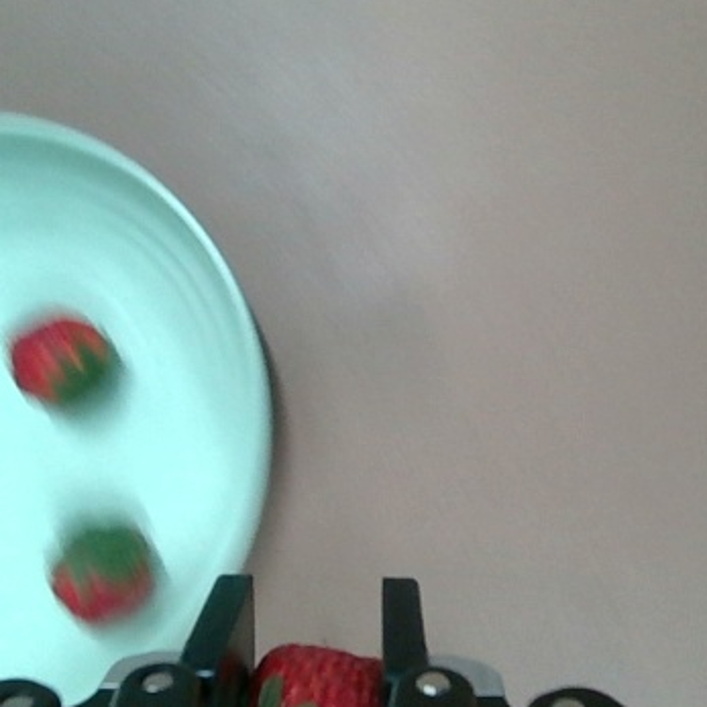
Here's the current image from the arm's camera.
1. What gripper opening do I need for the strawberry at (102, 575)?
Approximately 3 cm.
